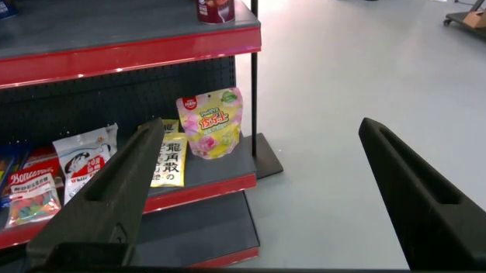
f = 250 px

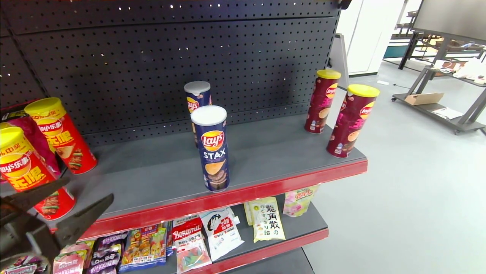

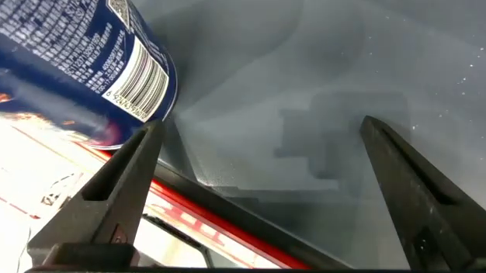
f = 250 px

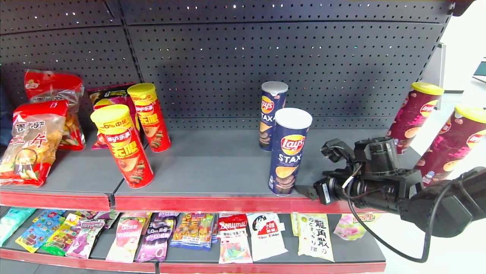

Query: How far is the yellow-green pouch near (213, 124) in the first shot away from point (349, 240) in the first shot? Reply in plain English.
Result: The yellow-green pouch near (213, 124) in the first shot and point (349, 240) in the first shot sit about 85.2 centimeters from each other.
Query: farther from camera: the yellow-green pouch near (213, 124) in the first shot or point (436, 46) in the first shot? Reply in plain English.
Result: In terms of distance to the camera, between the yellow-green pouch near (213, 124) in the first shot and point (436, 46) in the first shot the larger belongs to point (436, 46) in the first shot.
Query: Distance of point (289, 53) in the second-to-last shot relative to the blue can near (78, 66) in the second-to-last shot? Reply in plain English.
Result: Between the blue can near (78, 66) in the second-to-last shot and point (289, 53) in the second-to-last shot, the distance is 9.9 centimeters.
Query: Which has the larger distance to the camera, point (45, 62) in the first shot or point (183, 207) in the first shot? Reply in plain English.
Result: Comparing how far point (45, 62) in the first shot and point (183, 207) in the first shot are from the camera, the farther is point (183, 207) in the first shot.
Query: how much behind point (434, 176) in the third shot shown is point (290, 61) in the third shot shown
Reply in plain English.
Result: Taking point (434, 176) in the third shot shown as the reference, point (290, 61) in the third shot shown is farther away by 5.2 centimeters.
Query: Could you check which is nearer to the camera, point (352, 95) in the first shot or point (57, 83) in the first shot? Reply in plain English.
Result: For point (352, 95) in the first shot versus point (57, 83) in the first shot, closer to the camera is point (57, 83) in the first shot.
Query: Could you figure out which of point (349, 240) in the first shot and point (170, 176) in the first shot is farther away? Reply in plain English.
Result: Of point (349, 240) in the first shot and point (170, 176) in the first shot, the more remote from the camera is point (349, 240) in the first shot.
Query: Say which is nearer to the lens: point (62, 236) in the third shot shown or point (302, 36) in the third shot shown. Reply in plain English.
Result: Out of point (62, 236) in the third shot shown and point (302, 36) in the third shot shown, closest to the camera is point (62, 236) in the third shot shown.
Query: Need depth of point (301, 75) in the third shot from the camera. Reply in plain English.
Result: From the lens, point (301, 75) in the third shot is about 13.5 centimeters away.
